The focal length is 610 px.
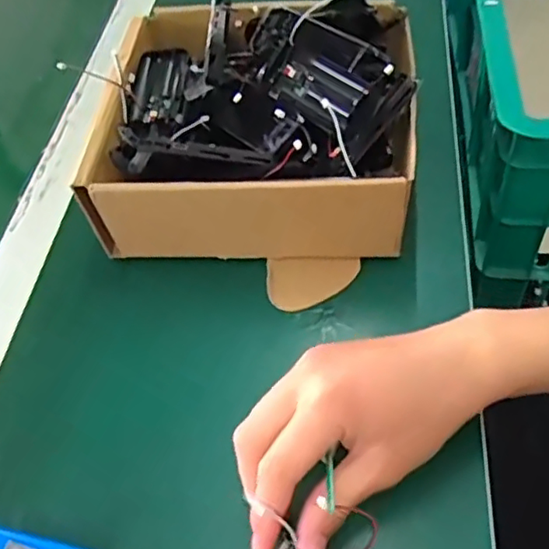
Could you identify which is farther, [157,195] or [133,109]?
[133,109]

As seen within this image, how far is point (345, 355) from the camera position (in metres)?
0.30

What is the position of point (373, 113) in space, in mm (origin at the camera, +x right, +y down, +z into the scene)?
(66, -107, 409)

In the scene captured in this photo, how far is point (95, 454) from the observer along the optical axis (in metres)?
0.34

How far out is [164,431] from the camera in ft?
1.17

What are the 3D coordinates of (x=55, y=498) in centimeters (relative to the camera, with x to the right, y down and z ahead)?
(-11.8, 12.1, 33.0)

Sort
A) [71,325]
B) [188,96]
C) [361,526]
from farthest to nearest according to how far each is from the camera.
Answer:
[188,96] > [71,325] > [361,526]

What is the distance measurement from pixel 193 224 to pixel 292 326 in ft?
0.30

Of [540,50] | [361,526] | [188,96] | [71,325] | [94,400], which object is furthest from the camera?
[540,50]

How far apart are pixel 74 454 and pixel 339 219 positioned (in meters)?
0.21

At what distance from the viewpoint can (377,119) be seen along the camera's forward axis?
1.342 feet

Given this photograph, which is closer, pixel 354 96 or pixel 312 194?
pixel 312 194

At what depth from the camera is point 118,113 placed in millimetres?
434

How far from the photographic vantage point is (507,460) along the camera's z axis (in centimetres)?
44.6

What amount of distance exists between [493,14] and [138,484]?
430mm

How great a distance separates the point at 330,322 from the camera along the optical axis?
39.0 cm

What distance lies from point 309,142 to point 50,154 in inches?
9.09

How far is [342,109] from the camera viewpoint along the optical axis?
0.41 m

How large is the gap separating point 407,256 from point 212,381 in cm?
15.4

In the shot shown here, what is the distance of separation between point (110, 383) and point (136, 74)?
0.23 meters

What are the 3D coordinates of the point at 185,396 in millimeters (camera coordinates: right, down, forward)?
(-54, 74, 368)

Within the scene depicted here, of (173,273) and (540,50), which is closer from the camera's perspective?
(173,273)

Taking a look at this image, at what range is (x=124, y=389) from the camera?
14.54 inches
